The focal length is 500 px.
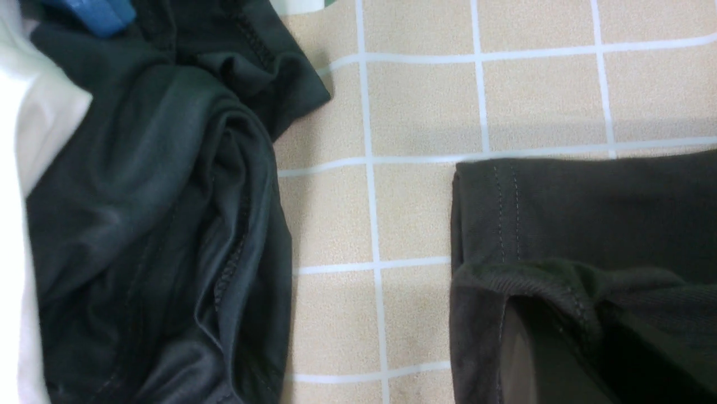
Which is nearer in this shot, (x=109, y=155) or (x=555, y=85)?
(x=109, y=155)

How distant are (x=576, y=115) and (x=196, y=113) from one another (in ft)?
0.451

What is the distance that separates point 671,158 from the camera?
187mm

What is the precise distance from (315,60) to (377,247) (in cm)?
7.7

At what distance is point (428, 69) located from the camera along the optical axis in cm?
19.5

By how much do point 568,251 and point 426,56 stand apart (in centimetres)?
8.9

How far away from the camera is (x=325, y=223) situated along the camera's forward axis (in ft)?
0.621

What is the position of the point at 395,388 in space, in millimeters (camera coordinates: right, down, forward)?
(12, 65, 182)

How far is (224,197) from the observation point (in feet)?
0.579

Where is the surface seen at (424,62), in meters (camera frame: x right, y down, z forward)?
(0.025, -0.056, 0.196)

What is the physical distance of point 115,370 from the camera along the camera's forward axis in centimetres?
16.8

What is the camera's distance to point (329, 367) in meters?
0.183

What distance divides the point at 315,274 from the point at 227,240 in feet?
0.112

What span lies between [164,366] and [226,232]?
1.99 inches

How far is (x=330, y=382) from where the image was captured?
0.597 feet

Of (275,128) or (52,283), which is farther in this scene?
(275,128)

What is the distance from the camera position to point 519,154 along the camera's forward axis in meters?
0.192

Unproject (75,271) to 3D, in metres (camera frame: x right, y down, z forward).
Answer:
(-0.086, 0.019, 0.153)

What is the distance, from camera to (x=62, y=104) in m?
0.138

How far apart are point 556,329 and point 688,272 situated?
109 mm

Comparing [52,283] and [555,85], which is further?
[555,85]
